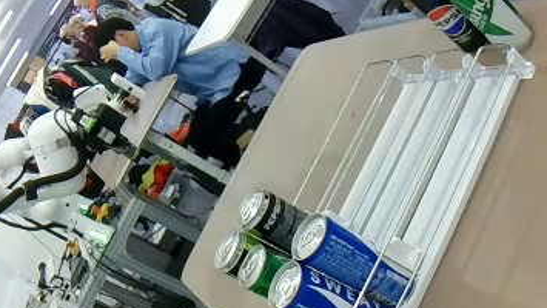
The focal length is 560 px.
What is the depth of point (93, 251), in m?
2.610
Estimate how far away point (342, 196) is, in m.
0.811
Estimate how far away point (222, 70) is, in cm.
280.4
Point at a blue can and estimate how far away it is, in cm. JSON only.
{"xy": [325, 245], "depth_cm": 53.1}
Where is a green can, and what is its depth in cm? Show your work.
Position in the image: (261, 264)
Endpoints: (250, 290), (272, 249)
Span in pixels = sqrt((272 - 250)^2 + (290 - 249)^2) = 47 px
Actual span ≈ 5.0 cm
Depth = focal length * actual span / span in pixels = 560 * 5.0 / 47 = 59.6 cm
